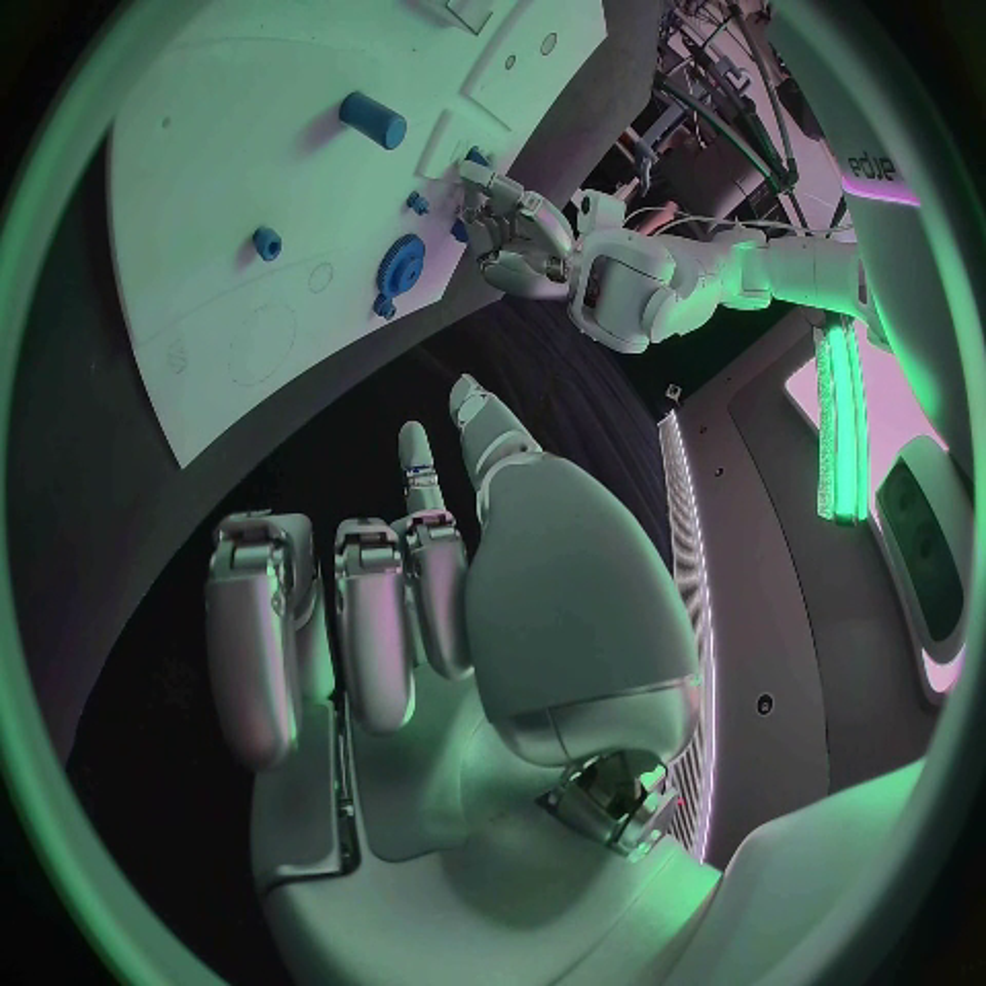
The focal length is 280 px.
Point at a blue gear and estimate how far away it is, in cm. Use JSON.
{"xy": [401, 266], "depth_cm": 24.1}
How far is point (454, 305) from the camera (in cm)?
52.9
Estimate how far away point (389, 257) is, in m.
0.226
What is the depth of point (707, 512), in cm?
161.5
